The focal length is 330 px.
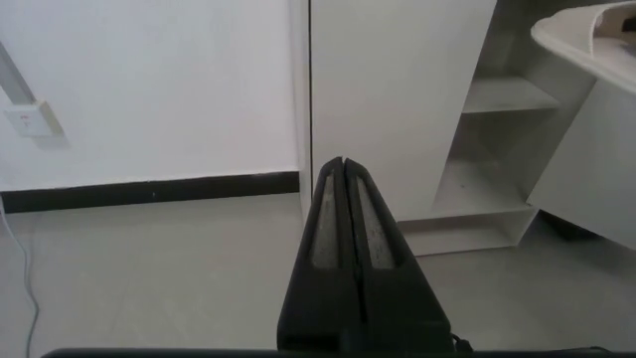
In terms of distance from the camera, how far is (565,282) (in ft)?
2.661

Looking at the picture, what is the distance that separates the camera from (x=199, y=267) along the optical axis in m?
0.811

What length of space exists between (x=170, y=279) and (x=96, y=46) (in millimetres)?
556

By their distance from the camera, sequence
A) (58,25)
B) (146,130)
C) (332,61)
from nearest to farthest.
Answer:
(332,61), (58,25), (146,130)

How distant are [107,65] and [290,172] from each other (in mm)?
513

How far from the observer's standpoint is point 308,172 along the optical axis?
61.6cm

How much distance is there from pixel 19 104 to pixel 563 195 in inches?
49.24

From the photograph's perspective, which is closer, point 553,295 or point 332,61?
point 332,61

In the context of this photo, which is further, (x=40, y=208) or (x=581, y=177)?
(x=40, y=208)

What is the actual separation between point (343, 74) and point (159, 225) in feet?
2.227

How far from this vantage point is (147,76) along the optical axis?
0.746 meters

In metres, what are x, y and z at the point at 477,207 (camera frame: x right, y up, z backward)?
(0.392, -0.056, -0.783)

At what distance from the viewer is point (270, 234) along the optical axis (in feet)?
2.900

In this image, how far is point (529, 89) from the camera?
27.56 inches

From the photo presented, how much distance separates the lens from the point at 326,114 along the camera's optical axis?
541 millimetres

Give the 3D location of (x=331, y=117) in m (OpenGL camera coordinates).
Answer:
(0.025, 0.112, -0.547)

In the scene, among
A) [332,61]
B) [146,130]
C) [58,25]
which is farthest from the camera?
[146,130]

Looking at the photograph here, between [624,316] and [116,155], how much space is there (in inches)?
51.86

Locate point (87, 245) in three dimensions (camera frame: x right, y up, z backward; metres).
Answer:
(-0.604, -0.161, -0.846)

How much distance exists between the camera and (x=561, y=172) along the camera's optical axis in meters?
0.697

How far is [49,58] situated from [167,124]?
0.884 feet

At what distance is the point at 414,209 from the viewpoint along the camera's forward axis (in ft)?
2.405

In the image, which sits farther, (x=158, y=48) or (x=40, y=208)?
(x=40, y=208)
